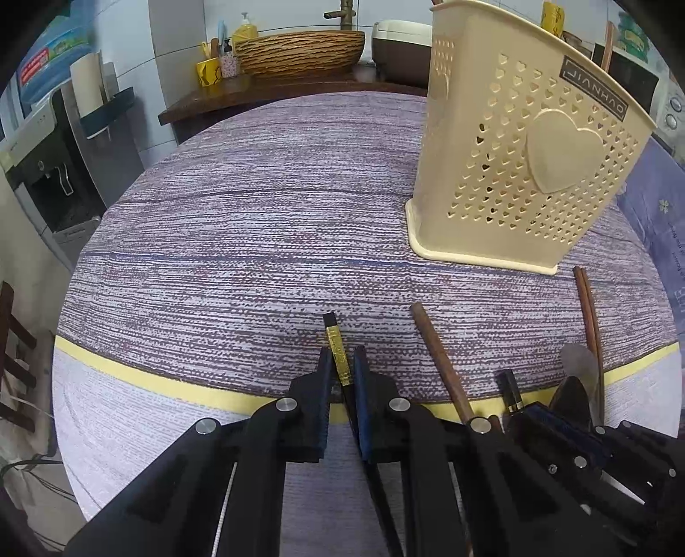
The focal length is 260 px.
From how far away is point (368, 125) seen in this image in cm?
29.5

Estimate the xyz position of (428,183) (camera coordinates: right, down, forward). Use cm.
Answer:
(4.9, -5.9, 13.6)

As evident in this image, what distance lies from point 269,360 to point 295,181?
15.6 centimetres

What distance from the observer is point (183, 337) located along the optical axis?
132 mm

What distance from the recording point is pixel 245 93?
0.488m

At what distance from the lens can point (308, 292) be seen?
152 millimetres

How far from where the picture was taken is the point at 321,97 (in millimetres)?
378

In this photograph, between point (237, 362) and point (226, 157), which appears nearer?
point (237, 362)

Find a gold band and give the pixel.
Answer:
(336,343)

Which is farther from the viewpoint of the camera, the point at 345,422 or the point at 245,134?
the point at 245,134

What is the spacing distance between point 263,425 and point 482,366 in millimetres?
116

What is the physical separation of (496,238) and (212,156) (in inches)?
11.67

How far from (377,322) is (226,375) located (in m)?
0.086

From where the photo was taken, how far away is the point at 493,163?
103 mm

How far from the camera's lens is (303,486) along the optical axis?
0.093m

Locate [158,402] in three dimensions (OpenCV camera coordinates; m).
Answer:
(-0.103, 0.064, 0.109)

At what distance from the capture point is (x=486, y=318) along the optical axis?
5.62 inches
